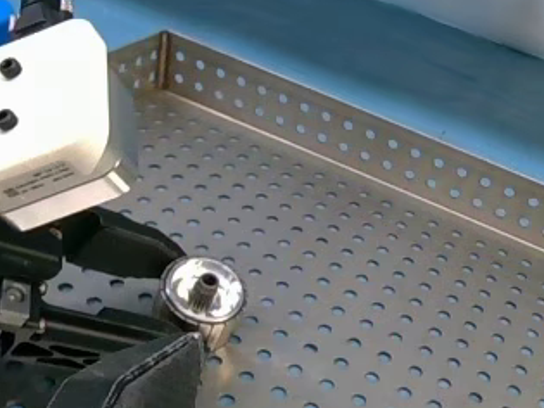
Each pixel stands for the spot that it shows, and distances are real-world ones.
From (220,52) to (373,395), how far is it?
9.75 inches

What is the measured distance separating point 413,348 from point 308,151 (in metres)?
0.167

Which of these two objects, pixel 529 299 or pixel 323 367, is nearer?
pixel 323 367

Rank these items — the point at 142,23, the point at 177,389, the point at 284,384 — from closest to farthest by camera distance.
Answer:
1. the point at 177,389
2. the point at 284,384
3. the point at 142,23

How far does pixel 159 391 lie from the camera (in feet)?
0.280

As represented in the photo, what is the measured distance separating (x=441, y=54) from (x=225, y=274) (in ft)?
1.213

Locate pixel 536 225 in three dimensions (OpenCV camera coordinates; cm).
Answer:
(15.1, 1.2, 37.9)

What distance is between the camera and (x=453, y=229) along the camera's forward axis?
38.3cm

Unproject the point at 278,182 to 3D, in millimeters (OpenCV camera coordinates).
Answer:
(5, -12, 392)

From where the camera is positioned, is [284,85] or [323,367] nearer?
[323,367]

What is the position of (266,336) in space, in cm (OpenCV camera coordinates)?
(-0.2, 5.7, 29.2)

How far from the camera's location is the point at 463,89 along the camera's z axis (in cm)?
53.8

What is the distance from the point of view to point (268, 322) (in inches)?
11.77

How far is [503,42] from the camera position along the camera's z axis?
648 millimetres

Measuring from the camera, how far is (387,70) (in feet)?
1.789

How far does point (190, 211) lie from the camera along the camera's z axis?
35.6 centimetres

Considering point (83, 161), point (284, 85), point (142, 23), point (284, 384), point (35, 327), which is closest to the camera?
point (83, 161)

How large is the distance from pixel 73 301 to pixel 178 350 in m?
0.214

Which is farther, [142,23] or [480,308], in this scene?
[142,23]

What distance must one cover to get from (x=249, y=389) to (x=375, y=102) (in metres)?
0.281

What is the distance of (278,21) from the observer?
588mm

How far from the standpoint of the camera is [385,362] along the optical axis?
0.953ft

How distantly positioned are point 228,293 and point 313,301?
45mm
